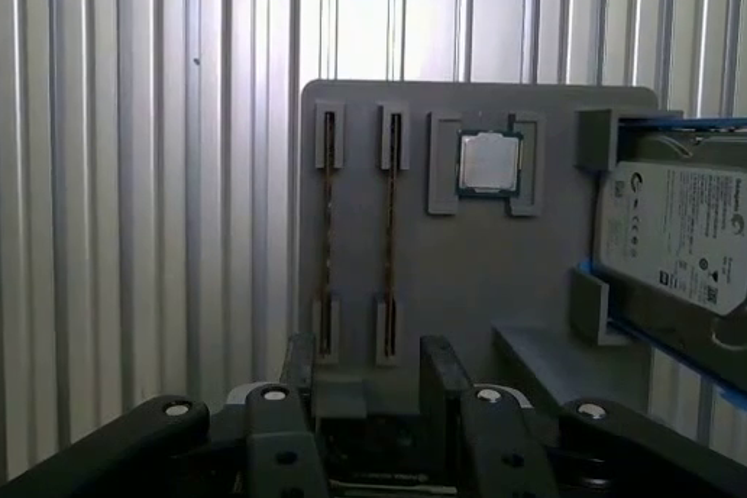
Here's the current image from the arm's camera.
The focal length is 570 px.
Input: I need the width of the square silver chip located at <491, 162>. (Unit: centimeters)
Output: 3.3 centimeters
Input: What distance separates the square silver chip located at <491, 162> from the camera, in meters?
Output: 0.318 meters
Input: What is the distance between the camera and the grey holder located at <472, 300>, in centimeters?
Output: 33.6 centimeters
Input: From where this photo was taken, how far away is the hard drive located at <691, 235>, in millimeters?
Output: 246 millimeters
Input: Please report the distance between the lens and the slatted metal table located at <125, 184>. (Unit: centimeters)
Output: 33.6 centimeters
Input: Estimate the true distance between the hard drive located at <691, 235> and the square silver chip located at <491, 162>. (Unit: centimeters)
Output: 10.3 centimeters
